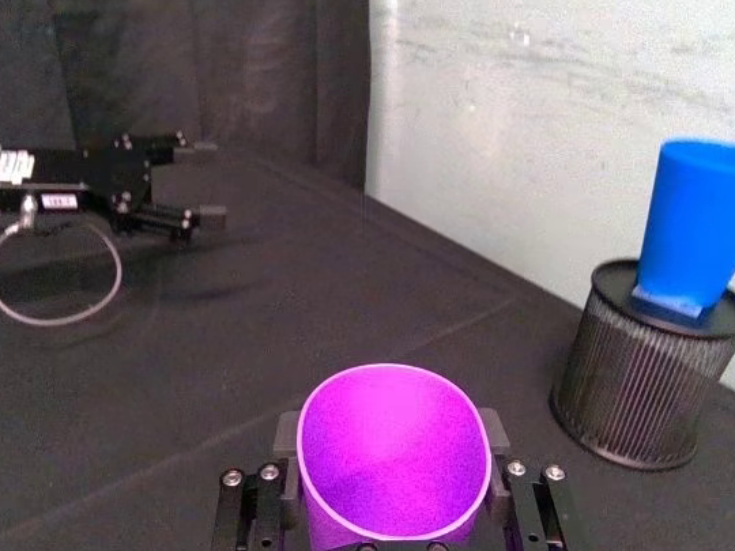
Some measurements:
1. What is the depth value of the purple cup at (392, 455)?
~6.8 inches
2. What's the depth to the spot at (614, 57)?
~26.1 inches
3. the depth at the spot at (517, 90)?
~31.2 inches
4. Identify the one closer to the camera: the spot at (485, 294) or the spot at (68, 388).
The spot at (68, 388)
